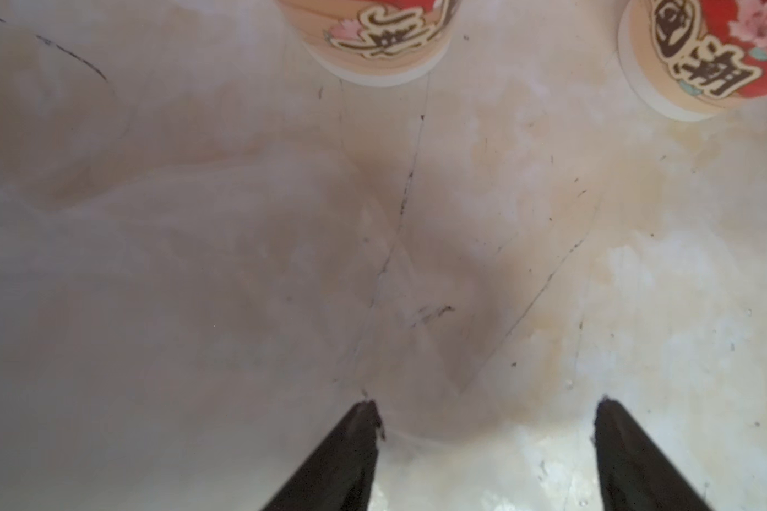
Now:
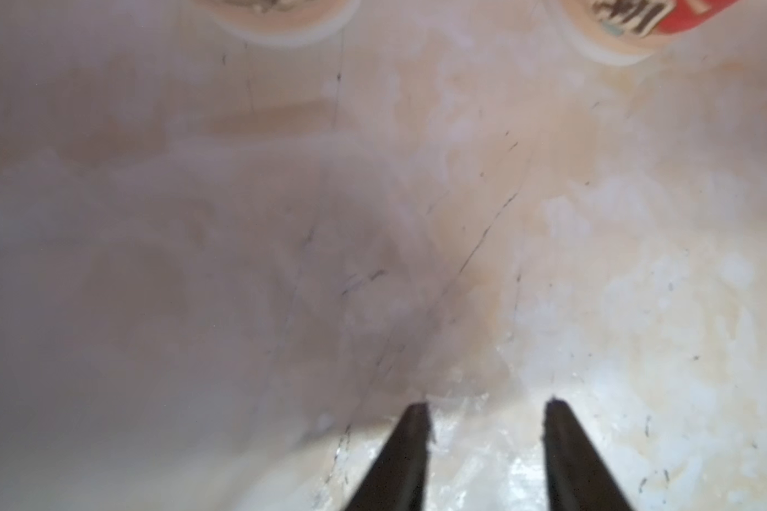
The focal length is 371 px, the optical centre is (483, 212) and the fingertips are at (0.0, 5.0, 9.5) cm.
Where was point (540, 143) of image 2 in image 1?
[608, 192]
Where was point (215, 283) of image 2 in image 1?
[290, 305]
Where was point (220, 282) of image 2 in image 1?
[295, 304]
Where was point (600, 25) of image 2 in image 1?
[679, 84]
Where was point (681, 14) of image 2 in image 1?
[766, 81]
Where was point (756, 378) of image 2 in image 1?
out of view
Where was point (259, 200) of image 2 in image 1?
[338, 228]
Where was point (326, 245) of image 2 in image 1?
[398, 277]
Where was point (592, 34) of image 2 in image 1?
[667, 92]
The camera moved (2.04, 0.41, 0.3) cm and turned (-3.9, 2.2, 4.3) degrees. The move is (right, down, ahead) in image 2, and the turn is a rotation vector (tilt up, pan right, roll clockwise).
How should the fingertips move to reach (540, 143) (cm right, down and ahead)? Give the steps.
In image 1: (608, 192)
Lens distortion: small
With the camera's turn undone = (608, 192) rotated by (3.9, -2.2, -4.3) degrees = (590, 158)
Parallax in x = 590 - 540 = 50 px
Pixels from centre = 590 - 483 = 107 px
Depth = (focal length × move right - pixels from centre × move ahead) / parallax = (371 × 2.04 - 107 × 0.3) / 50 = (756.84 - 32.1) / 50 = 724.74 / 50 = 14.5 cm
Right of the camera ≈ 2.2 cm
Down from the camera ≈ -2.5 cm
From the fingertips = (right, down, depth) - fingertips = (2.2, -2.5, 14.5) - (0.0, 5.0, 9.5) = (2.2, -7.5, 5.0) cm
Would the fingertips close on that exact spot? no
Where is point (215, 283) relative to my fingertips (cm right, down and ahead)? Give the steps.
In image 1: (290, 305)
Lens distortion: small
With the camera's turn undone = (290, 305) rotated by (3.9, -2.2, -4.3) degrees = (282, 295)
Parallax in x = 282 - 215 = 67 px
Pixels from centre = 282 - 483 = -201 px
Depth = (focal length × move right - pixels from centre × move ahead) / parallax = (371 × 2.04 - (-201) × 0.3) / 67 = (756.84 - (-60.3)) / 67 = 817.14 / 67 = 12.2 cm
Right of the camera ≈ -8.9 cm
Down from the camera ≈ 2.2 cm
From the fingertips = (right, down, depth) - fingertips = (-8.9, 2.2, 12.2) - (0.0, 5.0, 9.5) = (-8.9, -2.8, 2.7) cm
Would the fingertips close on that exact spot? no
